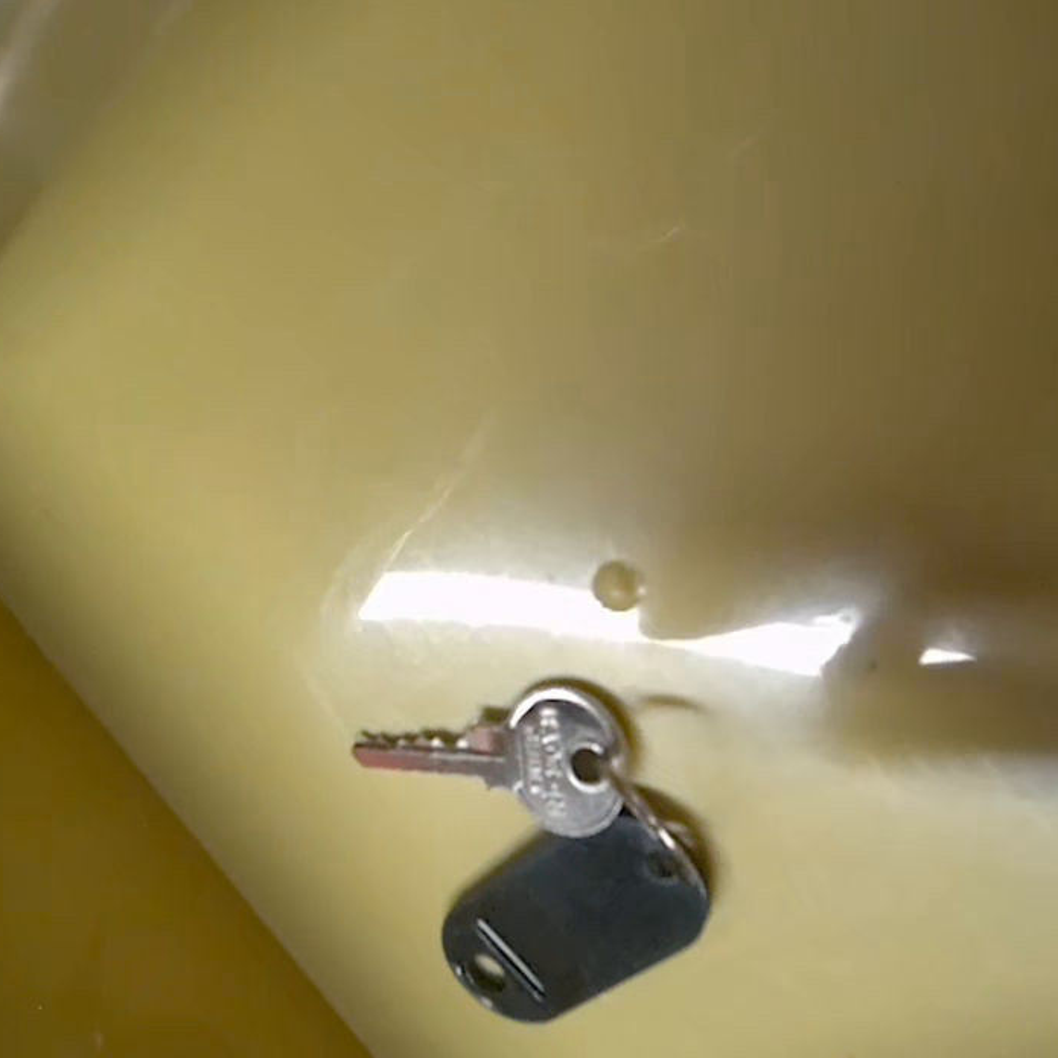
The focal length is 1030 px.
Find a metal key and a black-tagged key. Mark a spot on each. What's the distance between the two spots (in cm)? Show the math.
Metal key: pixel (545, 754), depth: about 13.4 cm
Black-tagged key: pixel (597, 906), depth: about 14.0 cm
Difference across the image: about 2.1 cm
Depth difference = 14.0 - 13.4 = 0.6 cm
Straight-line distance = sqrt(difference across the image^2 + depth difference^2) = sqrt(2.1^2 + 0.6^2) = 2.2 cm
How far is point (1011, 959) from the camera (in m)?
0.120
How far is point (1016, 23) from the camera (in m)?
0.083
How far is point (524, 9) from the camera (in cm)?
9.7
